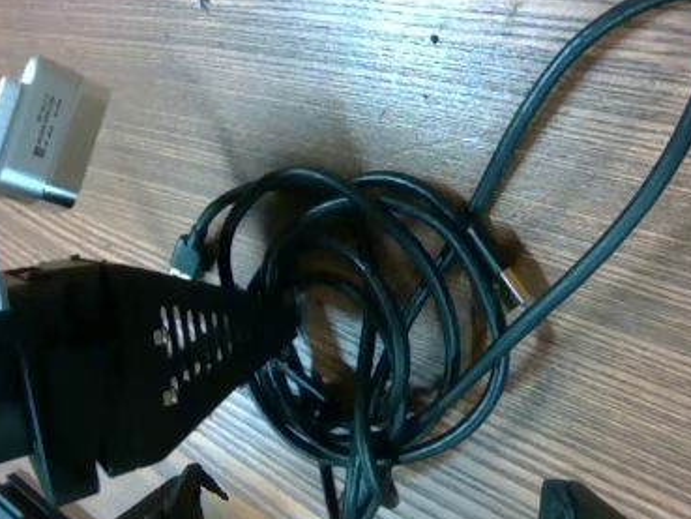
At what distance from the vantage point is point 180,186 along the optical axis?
0.30 meters

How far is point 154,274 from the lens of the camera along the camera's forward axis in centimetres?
20.2

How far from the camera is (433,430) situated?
0.24 metres

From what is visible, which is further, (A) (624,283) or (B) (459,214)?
(B) (459,214)

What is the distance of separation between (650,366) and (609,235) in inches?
2.00

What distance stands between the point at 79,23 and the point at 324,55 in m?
0.16

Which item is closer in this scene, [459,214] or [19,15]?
[459,214]

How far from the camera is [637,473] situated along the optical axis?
7.58 inches

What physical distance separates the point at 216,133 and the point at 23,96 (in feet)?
0.33

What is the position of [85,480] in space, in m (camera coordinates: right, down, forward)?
(-0.076, 0.065, 0.178)

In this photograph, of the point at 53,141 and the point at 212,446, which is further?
the point at 212,446

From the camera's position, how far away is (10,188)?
189 millimetres

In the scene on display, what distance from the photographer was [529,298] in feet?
0.66

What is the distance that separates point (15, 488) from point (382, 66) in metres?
0.43

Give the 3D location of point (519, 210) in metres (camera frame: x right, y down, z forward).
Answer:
(0.059, -0.016, 0.202)

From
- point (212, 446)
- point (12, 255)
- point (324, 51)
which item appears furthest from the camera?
point (12, 255)

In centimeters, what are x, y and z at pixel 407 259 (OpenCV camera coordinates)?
(2.4, 0.0, 23.0)

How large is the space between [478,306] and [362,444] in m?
0.07

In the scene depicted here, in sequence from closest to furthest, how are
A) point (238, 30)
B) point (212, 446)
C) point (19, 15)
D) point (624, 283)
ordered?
1. point (624, 283)
2. point (238, 30)
3. point (212, 446)
4. point (19, 15)

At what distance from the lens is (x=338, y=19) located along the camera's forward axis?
0.757 feet

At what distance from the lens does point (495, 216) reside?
0.681ft

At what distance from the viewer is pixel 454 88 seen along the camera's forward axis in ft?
0.68

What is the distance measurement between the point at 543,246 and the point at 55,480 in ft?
0.54
